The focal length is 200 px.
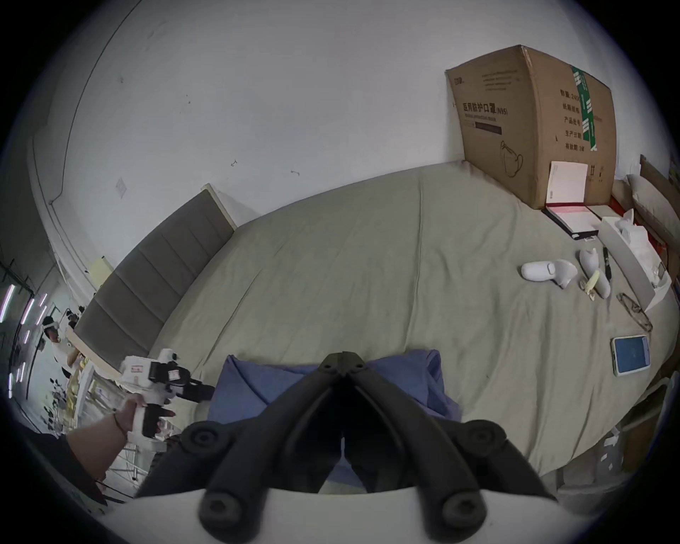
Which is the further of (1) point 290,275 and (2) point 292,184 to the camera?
(2) point 292,184

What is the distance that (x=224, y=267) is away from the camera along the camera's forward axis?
82.1 centimetres

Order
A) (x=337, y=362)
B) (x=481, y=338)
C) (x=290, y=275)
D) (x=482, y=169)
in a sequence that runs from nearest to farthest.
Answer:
(x=337, y=362) < (x=481, y=338) < (x=290, y=275) < (x=482, y=169)

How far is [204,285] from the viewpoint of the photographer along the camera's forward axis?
0.77 m

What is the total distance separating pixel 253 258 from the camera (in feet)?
2.48

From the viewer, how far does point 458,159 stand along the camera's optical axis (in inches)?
33.25

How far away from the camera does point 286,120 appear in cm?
81.7

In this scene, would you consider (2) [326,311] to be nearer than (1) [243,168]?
Yes

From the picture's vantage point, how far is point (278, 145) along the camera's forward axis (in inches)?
36.07

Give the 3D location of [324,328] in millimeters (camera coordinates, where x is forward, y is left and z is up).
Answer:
(385, 31, -111)

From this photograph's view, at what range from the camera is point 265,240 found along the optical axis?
850 mm

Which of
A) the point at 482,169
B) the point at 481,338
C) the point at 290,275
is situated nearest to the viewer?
the point at 481,338

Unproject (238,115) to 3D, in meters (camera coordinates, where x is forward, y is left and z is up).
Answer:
(0.784, 0.556, 0.858)

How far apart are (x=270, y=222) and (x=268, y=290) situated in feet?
1.95

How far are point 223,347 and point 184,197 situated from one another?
135.4cm

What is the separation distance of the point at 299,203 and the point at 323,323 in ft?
2.80

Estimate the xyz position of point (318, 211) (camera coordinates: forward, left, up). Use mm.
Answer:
(861, 94, 271)

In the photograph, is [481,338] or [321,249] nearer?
[481,338]

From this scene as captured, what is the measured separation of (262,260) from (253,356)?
410 millimetres

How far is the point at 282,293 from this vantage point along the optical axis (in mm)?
516

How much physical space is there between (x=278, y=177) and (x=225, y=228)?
49.7 centimetres

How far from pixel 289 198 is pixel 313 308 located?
904mm

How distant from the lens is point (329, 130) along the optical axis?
84.8 centimetres
